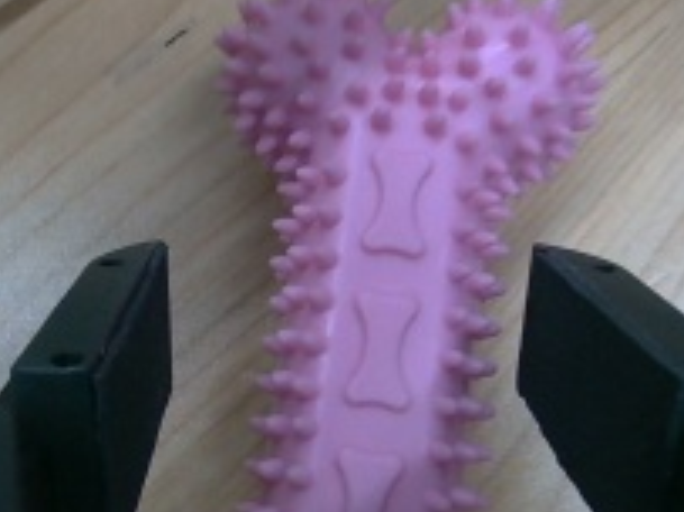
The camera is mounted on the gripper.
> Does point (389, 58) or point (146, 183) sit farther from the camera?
I think point (146, 183).
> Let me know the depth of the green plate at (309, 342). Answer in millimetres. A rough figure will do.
I can't tell, because I don't see any green plate.
